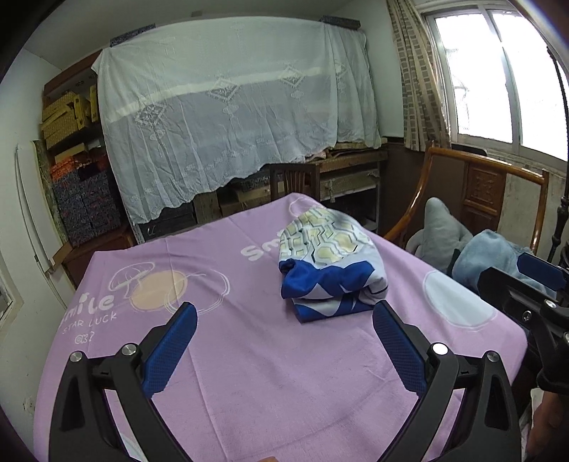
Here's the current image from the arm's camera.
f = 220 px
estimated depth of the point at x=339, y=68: 1.130 m
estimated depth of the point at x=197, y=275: 0.452 m
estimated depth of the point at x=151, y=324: 0.323 m
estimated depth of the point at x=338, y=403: 0.187 m
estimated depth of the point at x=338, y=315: 0.305 m
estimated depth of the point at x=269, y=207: 0.747 m
